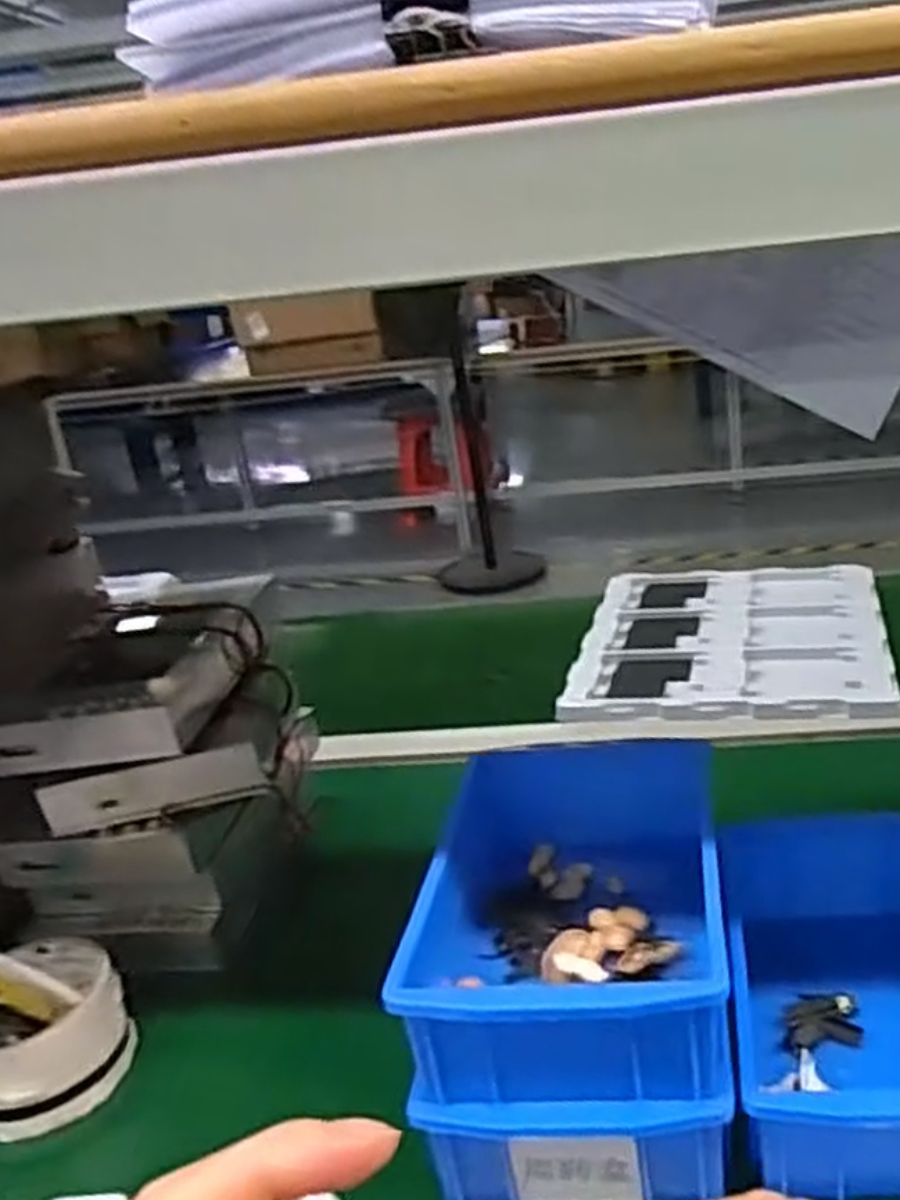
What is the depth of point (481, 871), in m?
0.465
